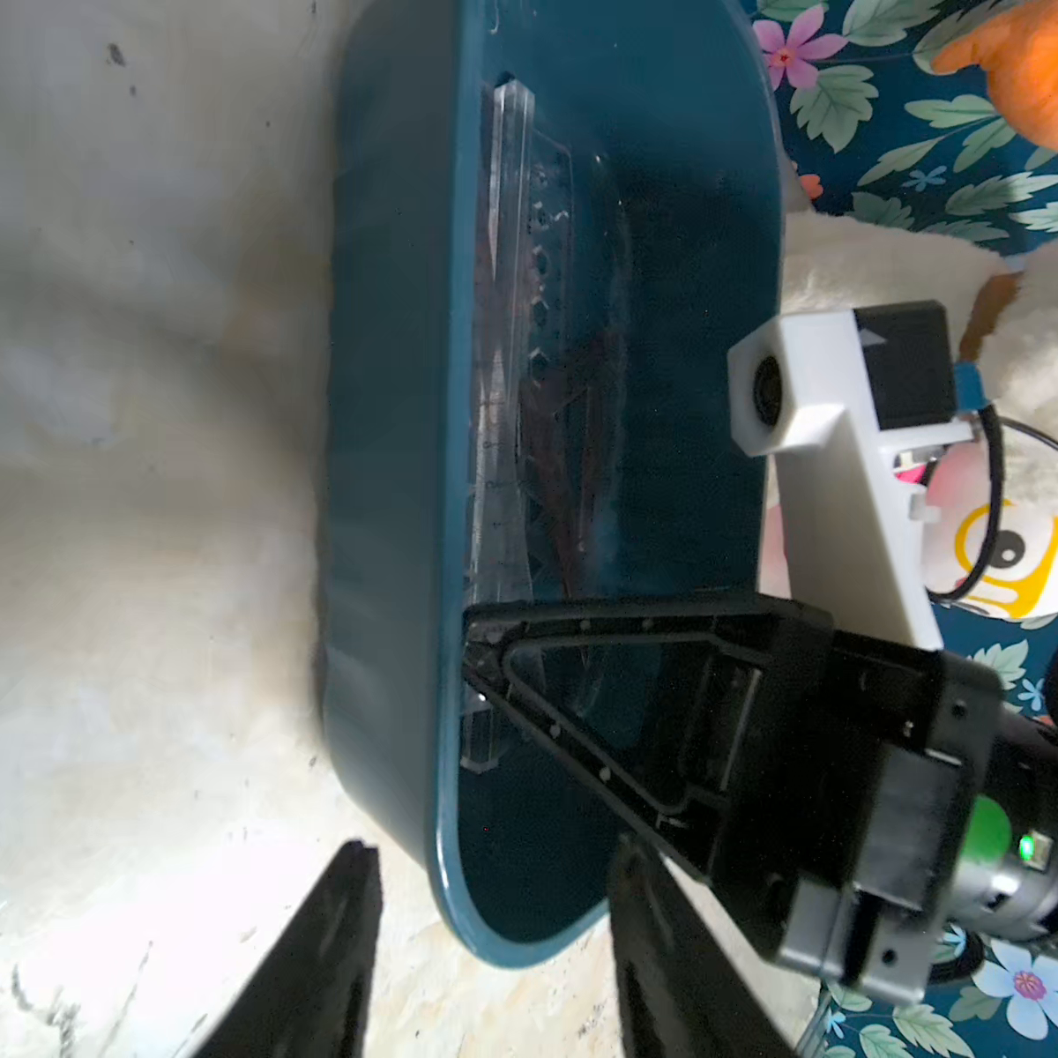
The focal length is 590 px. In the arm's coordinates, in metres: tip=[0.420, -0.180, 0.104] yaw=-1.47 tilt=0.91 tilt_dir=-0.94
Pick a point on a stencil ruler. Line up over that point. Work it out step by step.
Stencil ruler: pixel (551, 230)
Spot straight below the gripper: (252, 728)
Offset right in the picture ≈ 0.109 m
Offset up in the picture ≈ 0.148 m
Picture right, in the arm's axes = (cos(yaw), sin(yaw)) = (cos(-1.47), sin(-1.47)) = (0.101, -0.995)
Picture up, in the arm's axes = (-sin(yaw), cos(yaw)) = (0.995, 0.101)
Move = offset right × picture right + offset up × picture up = 0.109 × (0.101, -0.995) + 0.148 × (0.995, 0.101) = (0.158, -0.094) m
Goal = tip + move = (0.420, -0.180) + (0.158, -0.094) = (0.578, -0.274) m
Length of the move = √(0.158² + (-0.094)²) = 0.184 m
Lined up before moving (within 0.02 m)? 0.184 ≥ 0.02, so no
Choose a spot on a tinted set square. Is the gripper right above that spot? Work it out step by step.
Tinted set square: pixel (579, 439)
Spot straight below the gripper: (252, 728)
Offset right in the picture ≈ 0.130 m
Offset up in the picture ≈ 0.078 m
Picture right, in the arm's axes = (cos(yaw), sin(yaw)) = (cos(-1.47), sin(-1.47)) = (0.101, -0.995)
Picture up, in the arm's axes = (-sin(yaw), cos(yaw)) = (0.995, 0.101)
Move = offset right × picture right + offset up × picture up = 0.130 × (0.101, -0.995) + 0.078 × (0.995, 0.101) = (0.091, -0.121) m
Goal = tip + move = (0.420, -0.180) + (0.091, -0.121) = (0.511, -0.301) m
Length of the move = √(0.091² + (-0.121)²) = 0.151 m
Lined up (within 0.02 m)? 0.151 ≥ 0.02, so no
